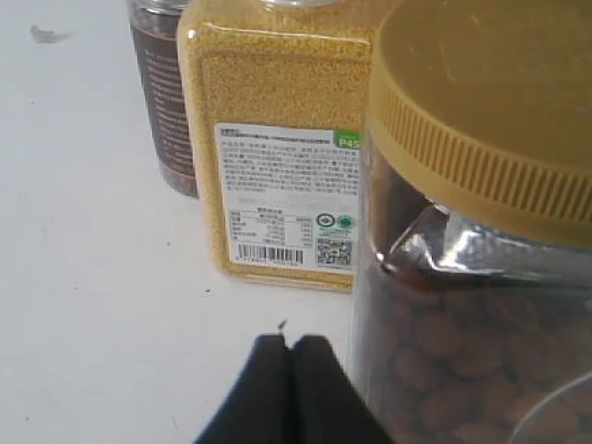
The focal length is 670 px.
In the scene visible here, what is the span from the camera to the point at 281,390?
95 millimetres

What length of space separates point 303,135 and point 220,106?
0.103ft

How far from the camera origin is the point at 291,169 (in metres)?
0.253

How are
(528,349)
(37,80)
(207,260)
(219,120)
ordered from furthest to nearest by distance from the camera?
1. (37,80)
2. (207,260)
3. (219,120)
4. (528,349)

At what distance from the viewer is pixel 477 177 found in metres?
0.127

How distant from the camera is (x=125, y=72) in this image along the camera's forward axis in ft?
1.485

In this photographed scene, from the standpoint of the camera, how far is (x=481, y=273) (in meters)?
0.147

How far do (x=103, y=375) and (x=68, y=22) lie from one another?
331mm

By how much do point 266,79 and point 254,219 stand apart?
0.068m

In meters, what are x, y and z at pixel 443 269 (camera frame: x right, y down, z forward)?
(0.032, 0.010, 0.148)

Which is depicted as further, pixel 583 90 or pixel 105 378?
pixel 105 378

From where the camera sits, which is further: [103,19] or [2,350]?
[103,19]

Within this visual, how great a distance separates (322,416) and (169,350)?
0.205 metres

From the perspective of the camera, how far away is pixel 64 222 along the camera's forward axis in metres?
0.344

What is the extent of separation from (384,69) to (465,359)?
7.4 centimetres

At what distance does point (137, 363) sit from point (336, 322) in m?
0.086

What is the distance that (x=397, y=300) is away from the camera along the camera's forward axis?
0.160m

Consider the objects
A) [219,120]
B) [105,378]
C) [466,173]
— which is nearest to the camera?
[466,173]

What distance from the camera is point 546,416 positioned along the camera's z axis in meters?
0.181

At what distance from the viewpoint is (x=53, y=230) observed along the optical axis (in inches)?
13.36

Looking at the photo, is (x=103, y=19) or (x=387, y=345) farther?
(x=103, y=19)

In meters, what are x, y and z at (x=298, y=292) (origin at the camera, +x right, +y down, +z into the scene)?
(0.001, 0.032, 0.306)

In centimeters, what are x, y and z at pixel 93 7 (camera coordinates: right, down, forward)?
(-16.1, -17.0, 52.6)
